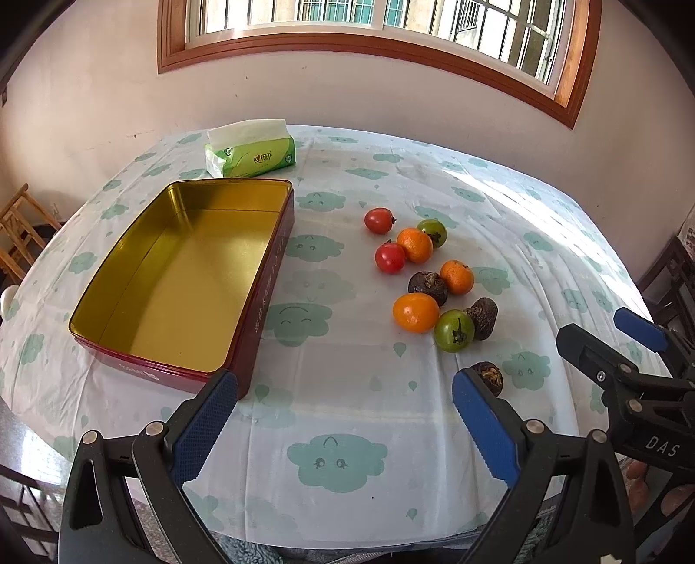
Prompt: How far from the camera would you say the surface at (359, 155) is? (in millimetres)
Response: 472 millimetres

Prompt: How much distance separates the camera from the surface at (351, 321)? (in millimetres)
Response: 234 millimetres

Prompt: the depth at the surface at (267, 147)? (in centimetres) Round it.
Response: 36 centimetres

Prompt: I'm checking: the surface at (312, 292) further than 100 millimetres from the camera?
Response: Yep

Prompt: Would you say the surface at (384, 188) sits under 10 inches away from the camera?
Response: Nope

